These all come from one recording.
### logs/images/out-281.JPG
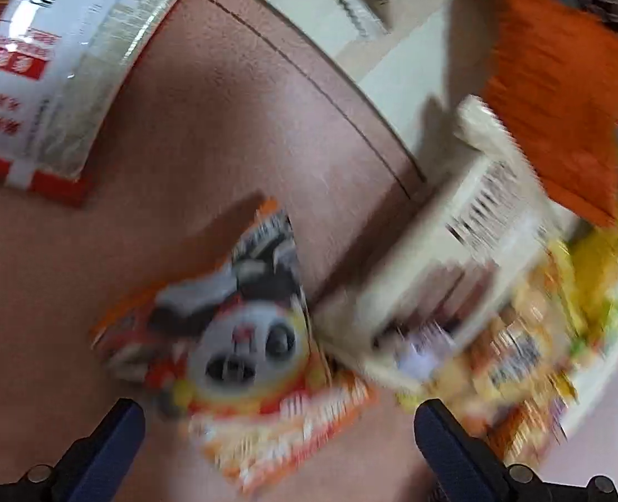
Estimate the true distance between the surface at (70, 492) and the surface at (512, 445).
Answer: roughly 27.9 cm
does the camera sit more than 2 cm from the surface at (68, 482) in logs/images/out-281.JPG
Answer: yes
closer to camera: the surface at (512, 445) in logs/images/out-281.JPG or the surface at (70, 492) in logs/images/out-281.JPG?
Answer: the surface at (70, 492) in logs/images/out-281.JPG
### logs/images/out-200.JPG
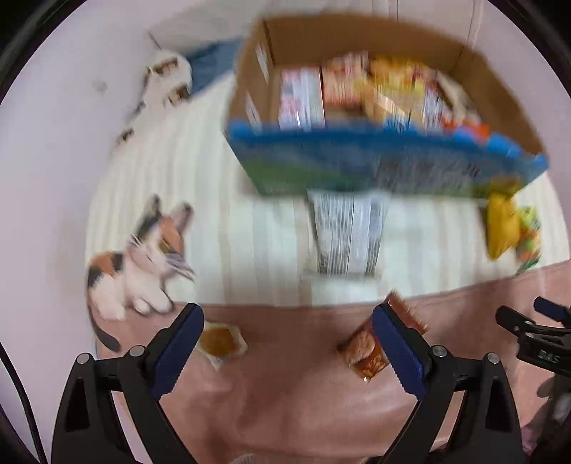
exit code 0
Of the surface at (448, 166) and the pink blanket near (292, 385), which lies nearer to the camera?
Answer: the surface at (448, 166)
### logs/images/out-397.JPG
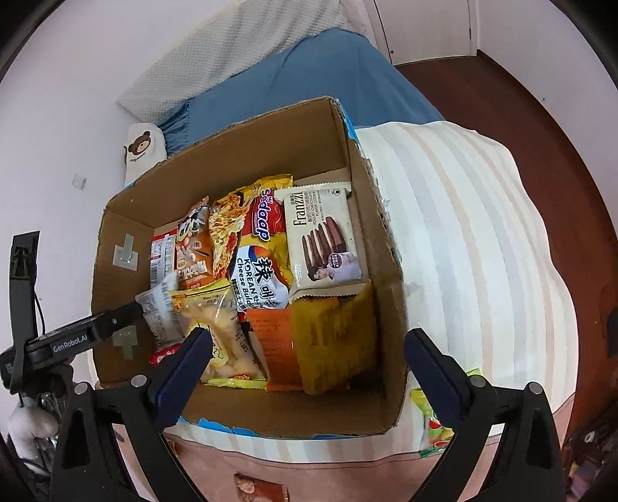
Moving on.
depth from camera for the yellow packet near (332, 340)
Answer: roughly 15.9 cm
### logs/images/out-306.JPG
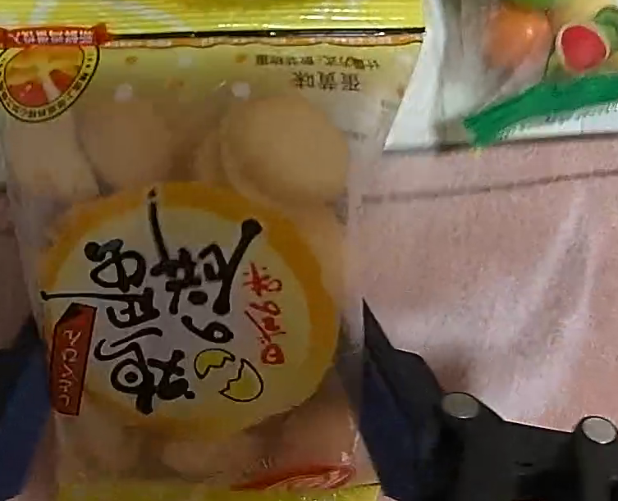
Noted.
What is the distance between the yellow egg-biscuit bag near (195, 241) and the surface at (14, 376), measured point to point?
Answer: roughly 4.1 cm
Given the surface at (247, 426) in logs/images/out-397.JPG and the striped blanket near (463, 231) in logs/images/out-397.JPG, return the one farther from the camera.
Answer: the striped blanket near (463, 231) in logs/images/out-397.JPG
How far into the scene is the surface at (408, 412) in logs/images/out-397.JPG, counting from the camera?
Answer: roughly 18.8 cm
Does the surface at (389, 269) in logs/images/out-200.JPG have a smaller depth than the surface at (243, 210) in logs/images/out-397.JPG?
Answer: yes
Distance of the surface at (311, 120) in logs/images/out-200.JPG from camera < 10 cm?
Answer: no
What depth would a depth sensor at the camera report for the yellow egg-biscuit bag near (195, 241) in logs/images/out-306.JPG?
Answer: roughly 8.2 cm
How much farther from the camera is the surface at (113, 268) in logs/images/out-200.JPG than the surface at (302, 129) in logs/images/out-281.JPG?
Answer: 14.2 cm
